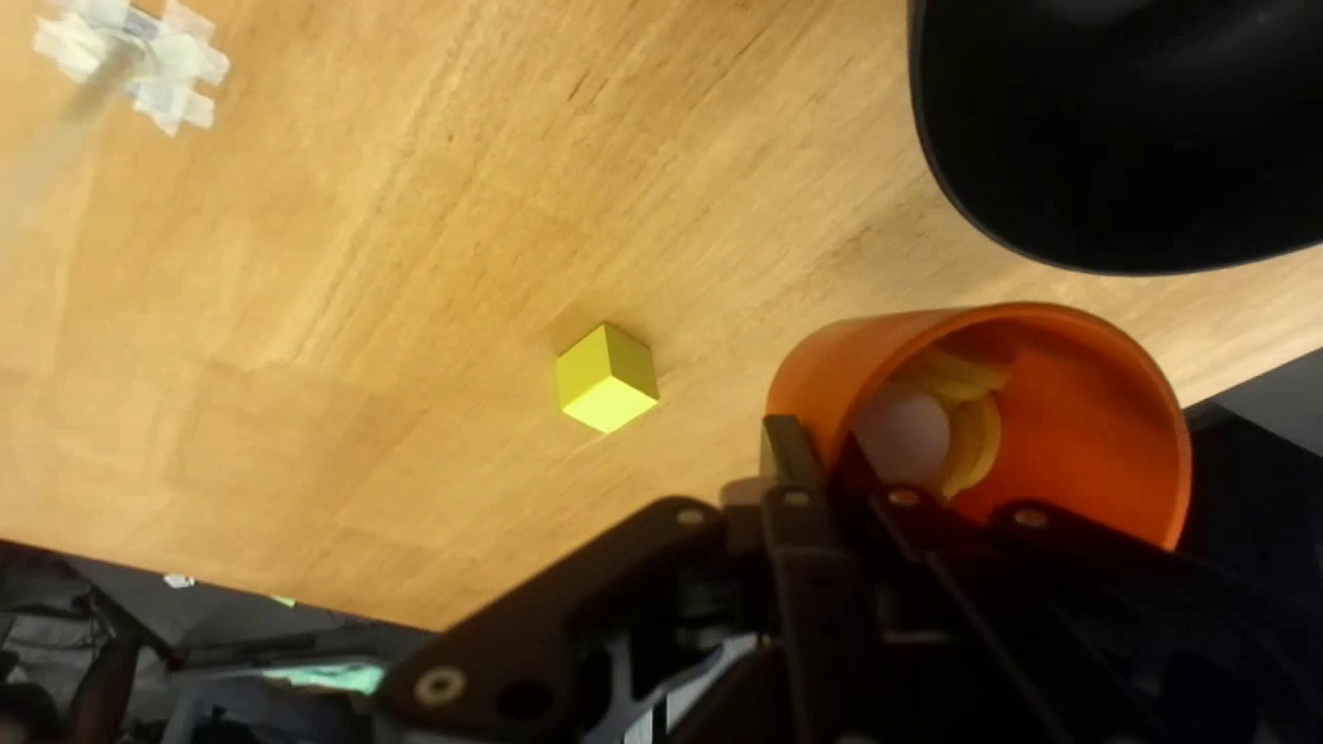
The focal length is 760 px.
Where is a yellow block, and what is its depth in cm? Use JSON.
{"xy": [604, 368], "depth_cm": 32.7}
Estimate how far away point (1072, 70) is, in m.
0.235
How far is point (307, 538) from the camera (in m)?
0.502
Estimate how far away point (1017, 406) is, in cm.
19.6
